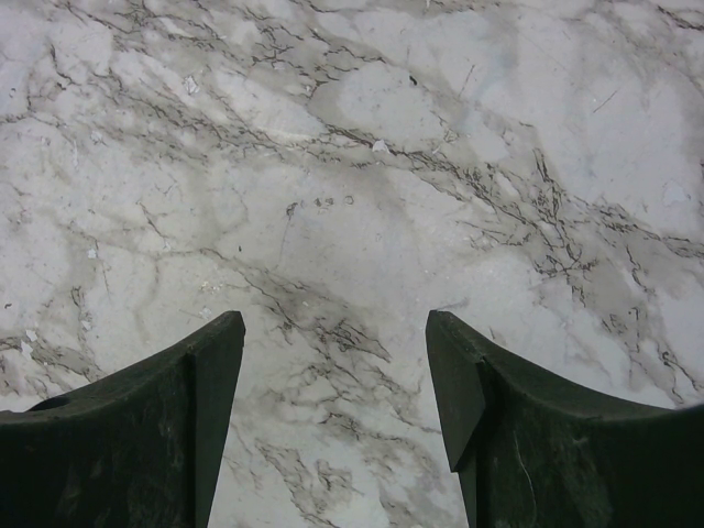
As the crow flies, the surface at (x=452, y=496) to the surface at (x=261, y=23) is 317 mm.
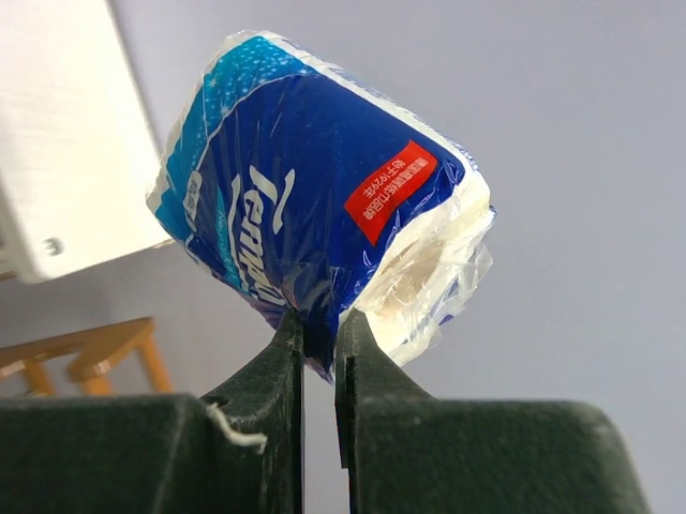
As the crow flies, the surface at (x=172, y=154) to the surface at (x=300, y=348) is 90 mm.
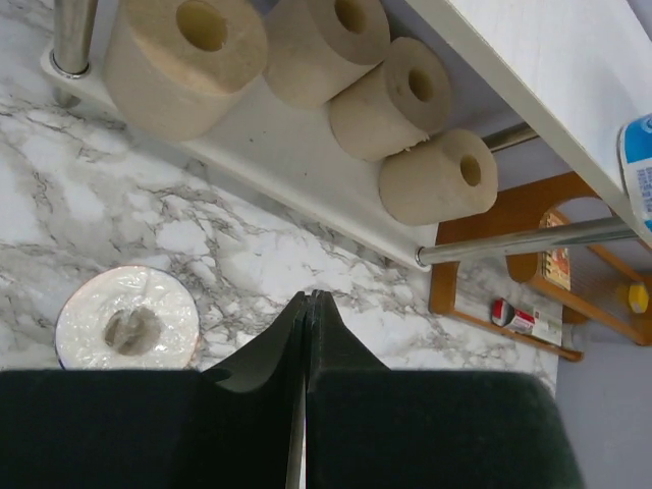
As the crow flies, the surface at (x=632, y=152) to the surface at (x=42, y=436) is 363 mm.
